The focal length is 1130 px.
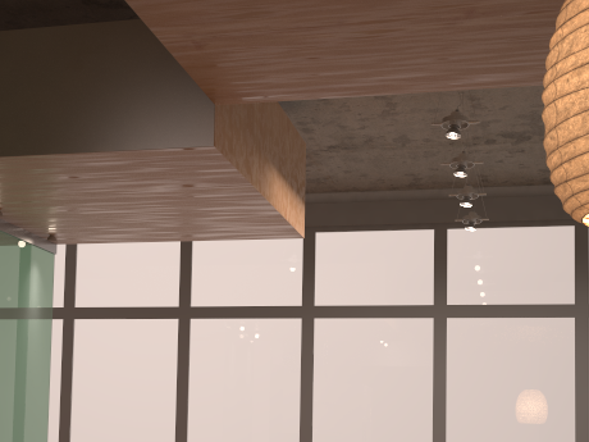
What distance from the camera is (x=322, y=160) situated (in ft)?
26.8

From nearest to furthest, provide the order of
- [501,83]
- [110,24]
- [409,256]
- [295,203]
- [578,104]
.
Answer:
1. [578,104]
2. [501,83]
3. [110,24]
4. [295,203]
5. [409,256]

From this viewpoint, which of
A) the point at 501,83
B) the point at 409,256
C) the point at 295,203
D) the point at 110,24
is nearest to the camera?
the point at 501,83

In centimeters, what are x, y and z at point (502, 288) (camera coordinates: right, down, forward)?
(156, 52, 879)

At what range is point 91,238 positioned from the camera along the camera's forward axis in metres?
6.90

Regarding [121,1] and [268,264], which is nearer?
[121,1]

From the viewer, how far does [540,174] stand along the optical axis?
857 cm

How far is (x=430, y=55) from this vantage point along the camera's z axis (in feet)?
13.8

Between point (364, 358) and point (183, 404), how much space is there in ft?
4.93

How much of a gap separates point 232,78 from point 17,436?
3.00 m

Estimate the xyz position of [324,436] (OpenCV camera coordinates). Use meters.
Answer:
(0.24, 1.68, 8.81)

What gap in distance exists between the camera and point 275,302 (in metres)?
9.08

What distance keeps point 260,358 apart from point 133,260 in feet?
4.47

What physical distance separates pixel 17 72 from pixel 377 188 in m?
4.48

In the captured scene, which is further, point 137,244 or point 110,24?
point 137,244

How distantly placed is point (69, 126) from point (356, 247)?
4.46 metres

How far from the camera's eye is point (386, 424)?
8.75 meters

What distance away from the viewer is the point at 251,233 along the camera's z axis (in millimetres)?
6683

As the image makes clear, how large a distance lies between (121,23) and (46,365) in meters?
2.73

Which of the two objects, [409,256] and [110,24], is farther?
[409,256]

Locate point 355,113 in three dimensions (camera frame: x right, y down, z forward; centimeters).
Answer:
(36, -64, 703)

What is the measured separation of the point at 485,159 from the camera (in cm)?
813

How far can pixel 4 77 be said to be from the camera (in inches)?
196
